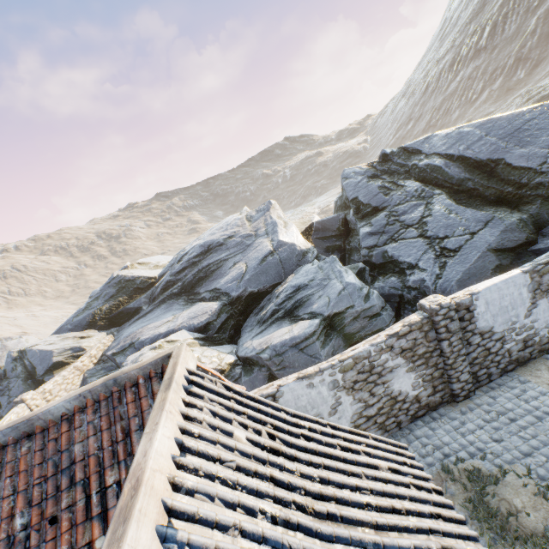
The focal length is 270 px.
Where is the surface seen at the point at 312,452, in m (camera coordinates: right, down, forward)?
(0.48, 2.23, 3.44)

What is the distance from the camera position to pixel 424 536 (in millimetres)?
3000

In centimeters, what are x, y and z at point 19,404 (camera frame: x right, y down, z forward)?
(-1247, 635, 1341)

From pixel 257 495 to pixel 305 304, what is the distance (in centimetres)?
1035

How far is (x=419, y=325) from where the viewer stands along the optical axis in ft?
24.4

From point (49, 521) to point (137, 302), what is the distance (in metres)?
20.2

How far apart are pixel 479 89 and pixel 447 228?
72.7m

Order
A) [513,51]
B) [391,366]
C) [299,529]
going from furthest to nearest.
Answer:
[513,51], [391,366], [299,529]

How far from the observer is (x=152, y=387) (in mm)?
3824

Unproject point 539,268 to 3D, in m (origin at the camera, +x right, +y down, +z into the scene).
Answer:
(7.52, -0.18, 7.80)

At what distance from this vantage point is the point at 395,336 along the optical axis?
7.39 metres

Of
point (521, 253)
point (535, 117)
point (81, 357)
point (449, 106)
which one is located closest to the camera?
point (521, 253)

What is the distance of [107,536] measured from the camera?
164 centimetres

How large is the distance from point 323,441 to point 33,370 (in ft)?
69.3

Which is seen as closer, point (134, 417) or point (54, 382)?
point (134, 417)

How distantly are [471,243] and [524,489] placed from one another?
7651mm

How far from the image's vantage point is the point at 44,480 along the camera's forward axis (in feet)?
11.5

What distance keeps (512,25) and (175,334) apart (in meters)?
89.6

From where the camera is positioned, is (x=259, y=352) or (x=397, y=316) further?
(x=397, y=316)

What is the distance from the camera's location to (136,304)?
21.6 meters

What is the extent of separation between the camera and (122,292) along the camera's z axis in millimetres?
23125

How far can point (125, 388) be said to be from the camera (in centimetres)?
386

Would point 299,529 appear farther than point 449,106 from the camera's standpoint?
No
